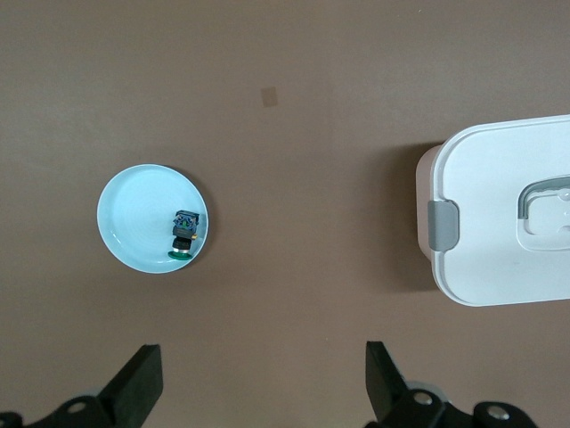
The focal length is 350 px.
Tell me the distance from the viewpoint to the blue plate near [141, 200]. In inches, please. Roughly 22.8 inches from the viewpoint.
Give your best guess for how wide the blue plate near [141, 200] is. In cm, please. 18.4 centimeters
